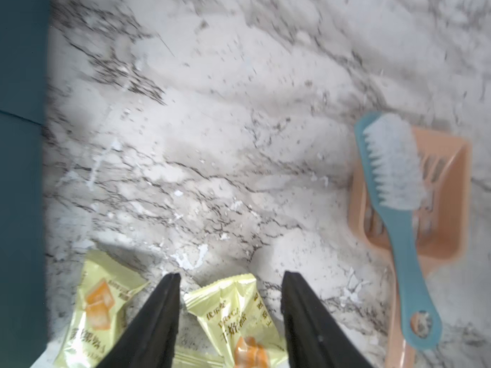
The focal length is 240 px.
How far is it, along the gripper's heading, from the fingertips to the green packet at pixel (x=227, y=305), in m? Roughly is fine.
About 0.04 metres.
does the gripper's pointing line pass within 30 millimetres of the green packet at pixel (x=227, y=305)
No
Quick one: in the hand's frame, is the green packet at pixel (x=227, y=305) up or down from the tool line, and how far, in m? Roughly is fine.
0.07 metres down.
